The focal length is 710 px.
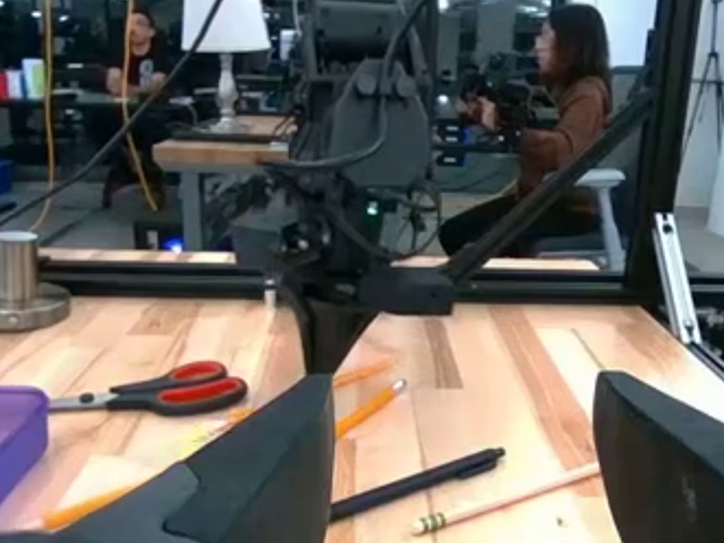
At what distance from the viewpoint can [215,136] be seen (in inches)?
86.35

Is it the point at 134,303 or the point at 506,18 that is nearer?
the point at 134,303

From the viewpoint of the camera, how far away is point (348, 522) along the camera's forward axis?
0.41 meters

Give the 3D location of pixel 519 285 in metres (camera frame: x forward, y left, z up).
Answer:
(0.802, -0.181, -0.016)

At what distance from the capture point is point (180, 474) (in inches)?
2.87

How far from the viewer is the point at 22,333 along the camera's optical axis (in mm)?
675

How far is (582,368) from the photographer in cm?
62.8

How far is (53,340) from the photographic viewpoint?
2.182 ft

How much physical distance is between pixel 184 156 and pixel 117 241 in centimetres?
166.0

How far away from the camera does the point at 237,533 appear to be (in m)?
0.06

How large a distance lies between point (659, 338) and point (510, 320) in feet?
0.50

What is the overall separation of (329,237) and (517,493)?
7.91 inches

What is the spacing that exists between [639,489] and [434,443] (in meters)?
0.42

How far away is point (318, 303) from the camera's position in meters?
0.50

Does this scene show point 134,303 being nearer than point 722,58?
Yes

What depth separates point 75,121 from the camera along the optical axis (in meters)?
3.98

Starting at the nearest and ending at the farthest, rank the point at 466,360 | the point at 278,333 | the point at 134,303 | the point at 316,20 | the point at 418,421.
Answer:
the point at 316,20 → the point at 418,421 → the point at 466,360 → the point at 278,333 → the point at 134,303

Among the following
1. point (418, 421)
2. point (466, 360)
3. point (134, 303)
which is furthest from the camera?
point (134, 303)

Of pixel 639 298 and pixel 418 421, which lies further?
pixel 639 298

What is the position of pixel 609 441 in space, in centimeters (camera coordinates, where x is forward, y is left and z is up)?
(9.7, -3.5, -2.4)

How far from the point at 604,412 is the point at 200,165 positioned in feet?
6.71

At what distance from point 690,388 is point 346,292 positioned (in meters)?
0.33

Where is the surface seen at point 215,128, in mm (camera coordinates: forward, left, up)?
(2308, 465, 458)
